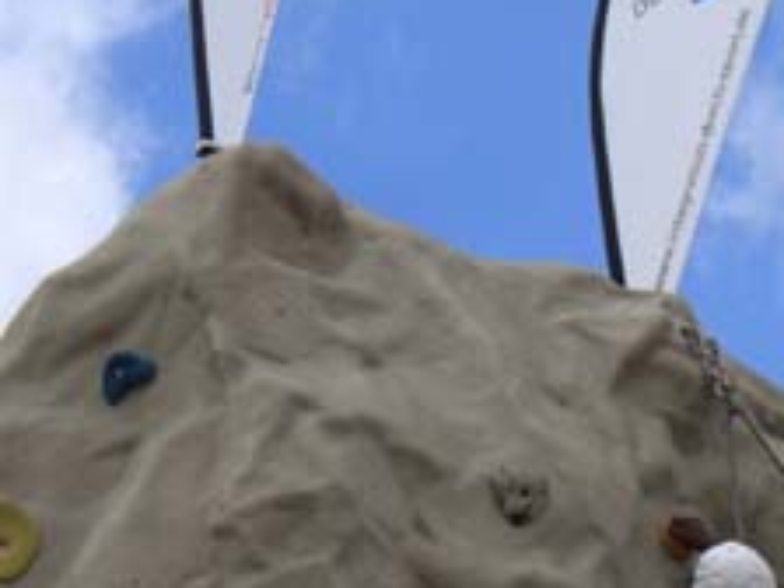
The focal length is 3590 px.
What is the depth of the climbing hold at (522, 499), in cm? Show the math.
Edge pixels: (488, 490), (549, 490)
Physical size ≈ 13.5 cm
Size in the image = 549 - 488 = 61 px
Distance = focal length · physical size / size in the image = 3590 · 13.5 / 61 = 794.5 cm
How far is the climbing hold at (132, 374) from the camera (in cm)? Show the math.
Edge pixels: (100, 374), (157, 374)
Physical size ≈ 12.9 cm
Size in the image = 157 - 100 = 57 px
Distance = focal length · physical size / size in the image = 3590 · 12.9 / 57 = 812.5 cm
